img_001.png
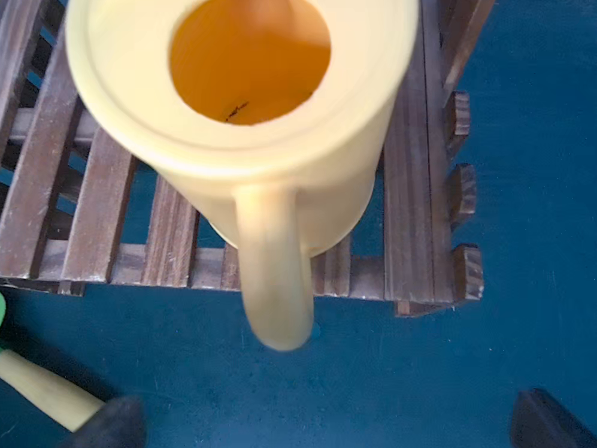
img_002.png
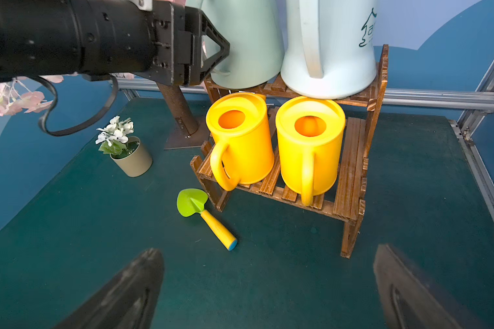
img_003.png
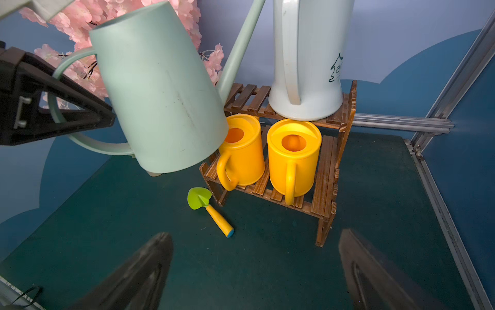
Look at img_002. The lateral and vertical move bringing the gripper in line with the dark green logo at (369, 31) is 14.0 centimeters right and 8.0 centimeters up.
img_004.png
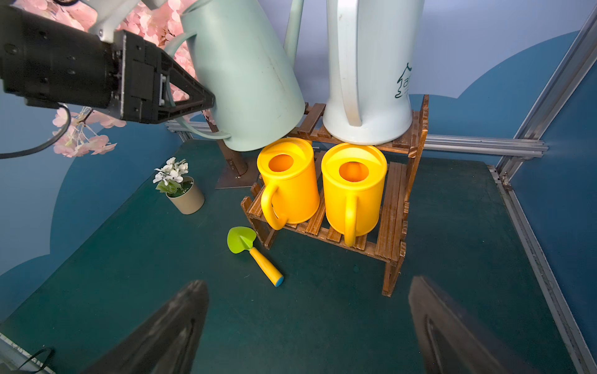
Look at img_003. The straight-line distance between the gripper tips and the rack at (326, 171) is 33.9 centimeters.
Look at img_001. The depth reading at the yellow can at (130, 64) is 9.9 centimeters.
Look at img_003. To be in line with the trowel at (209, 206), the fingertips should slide 11.6 centimeters left.
